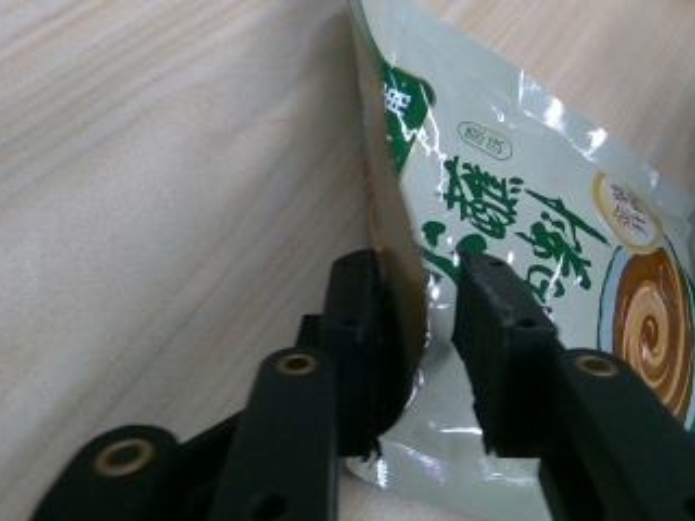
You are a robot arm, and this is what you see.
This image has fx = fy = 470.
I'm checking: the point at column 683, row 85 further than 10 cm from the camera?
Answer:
yes
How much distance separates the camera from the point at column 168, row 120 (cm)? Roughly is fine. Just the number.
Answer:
12
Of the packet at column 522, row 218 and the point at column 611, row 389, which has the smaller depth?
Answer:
point at column 611, row 389
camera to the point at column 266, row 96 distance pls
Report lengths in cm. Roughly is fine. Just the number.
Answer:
13
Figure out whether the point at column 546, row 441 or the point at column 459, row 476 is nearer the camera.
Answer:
point at column 546, row 441
